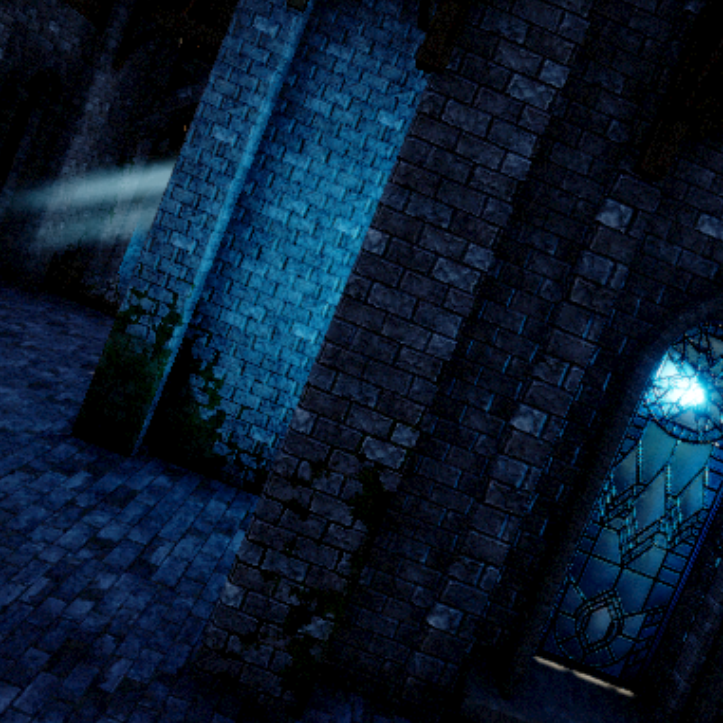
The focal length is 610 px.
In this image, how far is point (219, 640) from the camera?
539 centimetres

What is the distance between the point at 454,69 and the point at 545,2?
0.87 m

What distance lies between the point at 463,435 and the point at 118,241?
1531 cm

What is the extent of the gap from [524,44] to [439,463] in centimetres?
360

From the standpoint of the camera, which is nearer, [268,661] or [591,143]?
[591,143]

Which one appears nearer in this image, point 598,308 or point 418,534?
point 598,308

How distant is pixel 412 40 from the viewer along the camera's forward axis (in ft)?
25.0

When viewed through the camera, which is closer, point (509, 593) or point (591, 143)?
point (591, 143)

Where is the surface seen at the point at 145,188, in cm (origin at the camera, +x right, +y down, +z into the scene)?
(-614, -505, 1759)

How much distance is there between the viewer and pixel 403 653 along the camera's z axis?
588 centimetres

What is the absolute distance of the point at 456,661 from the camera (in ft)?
19.0

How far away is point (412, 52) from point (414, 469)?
18.0ft

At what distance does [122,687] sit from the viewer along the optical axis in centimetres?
518

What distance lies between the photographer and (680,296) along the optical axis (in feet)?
16.8

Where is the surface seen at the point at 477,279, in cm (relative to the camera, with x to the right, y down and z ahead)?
(93, -67, 472)

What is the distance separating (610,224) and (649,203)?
393 mm

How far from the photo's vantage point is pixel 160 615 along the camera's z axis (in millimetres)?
6047

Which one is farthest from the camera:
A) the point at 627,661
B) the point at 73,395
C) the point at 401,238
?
the point at 73,395

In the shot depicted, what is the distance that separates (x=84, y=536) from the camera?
6751 millimetres

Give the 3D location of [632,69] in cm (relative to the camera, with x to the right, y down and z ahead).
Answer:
(235, -253, 479)

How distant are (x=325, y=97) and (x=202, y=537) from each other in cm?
569

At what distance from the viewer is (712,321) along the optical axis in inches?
218

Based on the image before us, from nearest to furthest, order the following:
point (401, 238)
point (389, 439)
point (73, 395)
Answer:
point (401, 238) < point (389, 439) < point (73, 395)
